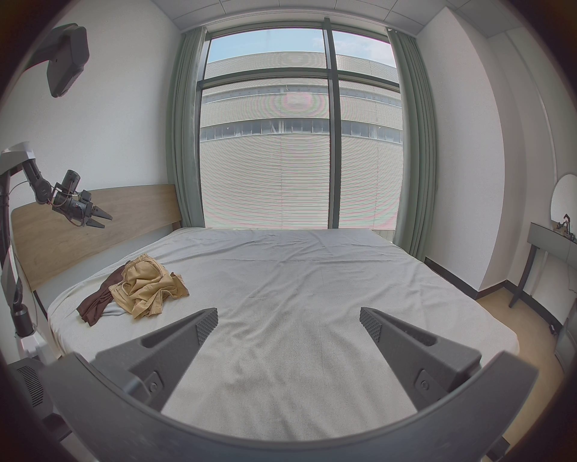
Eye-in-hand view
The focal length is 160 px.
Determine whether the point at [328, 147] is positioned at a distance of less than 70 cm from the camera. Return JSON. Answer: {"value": false}
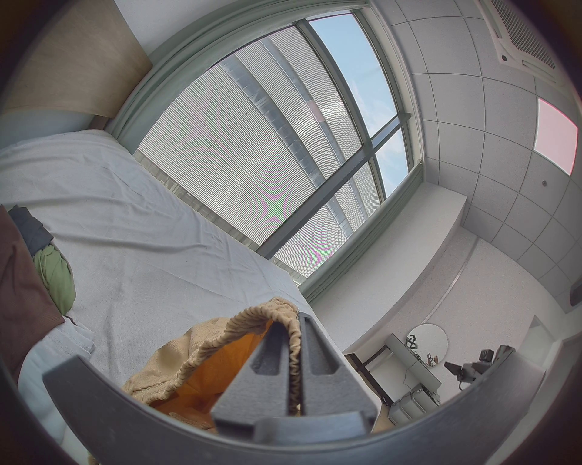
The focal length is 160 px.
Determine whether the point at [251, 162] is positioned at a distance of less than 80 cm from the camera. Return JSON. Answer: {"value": false}
